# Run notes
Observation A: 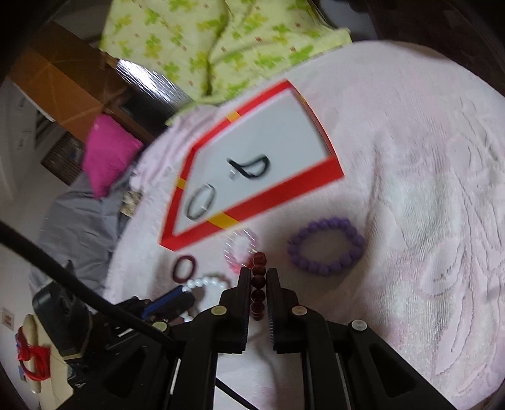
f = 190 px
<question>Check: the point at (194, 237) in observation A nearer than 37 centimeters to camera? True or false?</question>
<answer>True</answer>
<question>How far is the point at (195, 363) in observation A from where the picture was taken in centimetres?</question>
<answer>4.6</answer>
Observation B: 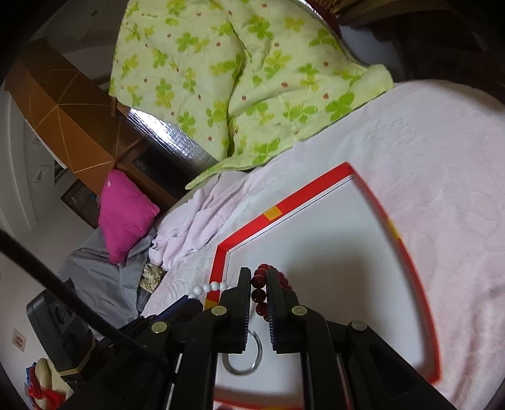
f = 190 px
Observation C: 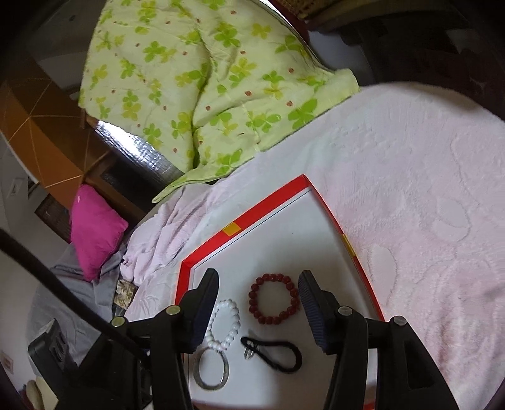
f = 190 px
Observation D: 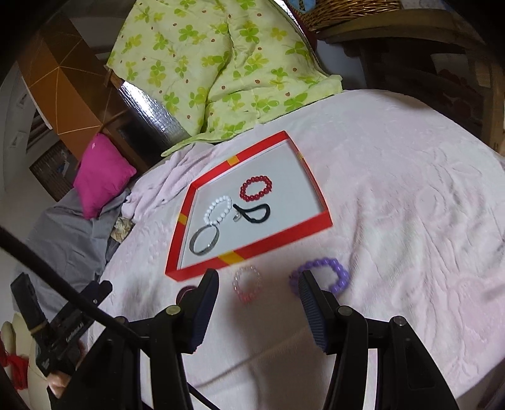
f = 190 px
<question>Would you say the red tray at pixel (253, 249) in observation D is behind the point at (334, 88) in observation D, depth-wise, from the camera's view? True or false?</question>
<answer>False</answer>
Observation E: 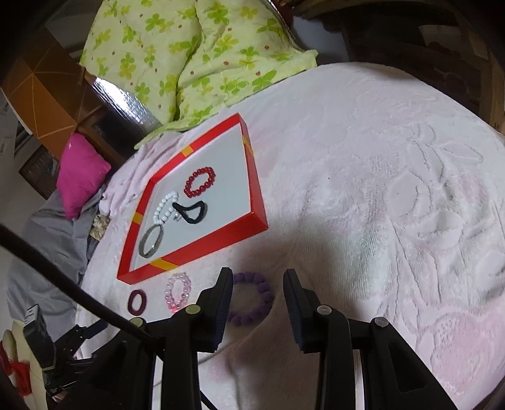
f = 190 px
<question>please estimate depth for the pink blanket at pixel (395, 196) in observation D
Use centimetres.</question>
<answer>20.4</answer>
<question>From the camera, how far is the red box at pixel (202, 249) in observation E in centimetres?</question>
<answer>20.1</answer>
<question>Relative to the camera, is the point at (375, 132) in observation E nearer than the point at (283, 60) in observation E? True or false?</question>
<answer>True</answer>
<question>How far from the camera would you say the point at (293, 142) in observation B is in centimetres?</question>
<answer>46.9</answer>
